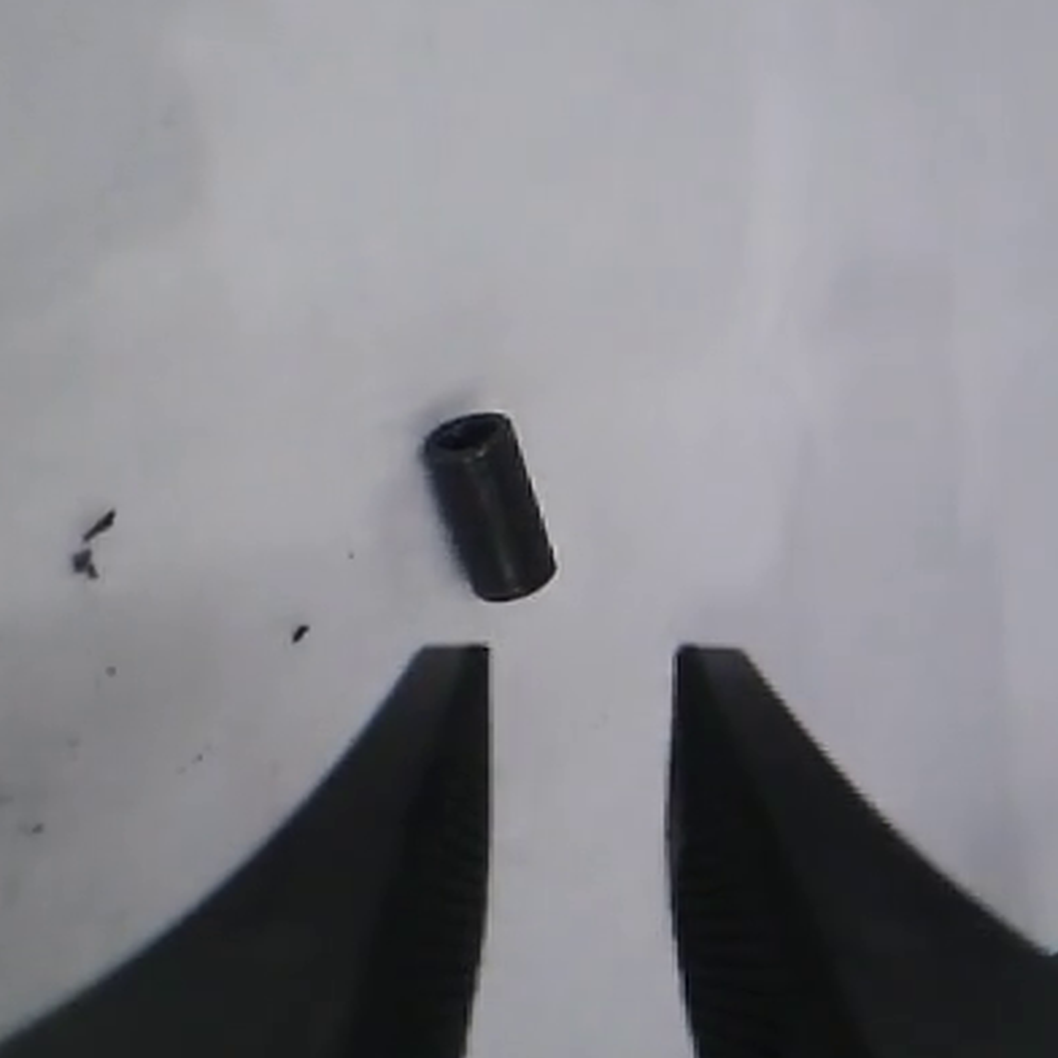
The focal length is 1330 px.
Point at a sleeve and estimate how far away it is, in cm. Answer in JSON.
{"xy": [492, 506], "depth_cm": 24.5}
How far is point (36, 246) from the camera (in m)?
0.184
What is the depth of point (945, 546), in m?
0.432
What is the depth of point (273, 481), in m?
0.219
